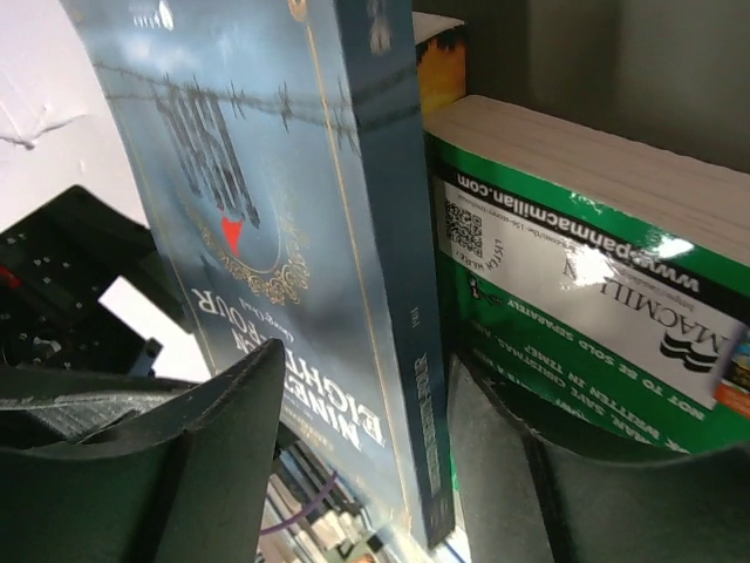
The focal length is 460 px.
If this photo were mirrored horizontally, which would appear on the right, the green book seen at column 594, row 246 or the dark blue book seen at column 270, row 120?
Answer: The dark blue book
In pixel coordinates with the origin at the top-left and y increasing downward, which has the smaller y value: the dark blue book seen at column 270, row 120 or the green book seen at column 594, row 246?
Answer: The dark blue book
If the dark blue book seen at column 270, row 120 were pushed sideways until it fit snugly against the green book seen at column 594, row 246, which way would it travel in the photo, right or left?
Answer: Right
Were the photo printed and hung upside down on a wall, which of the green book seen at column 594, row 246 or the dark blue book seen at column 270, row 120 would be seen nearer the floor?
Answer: The dark blue book
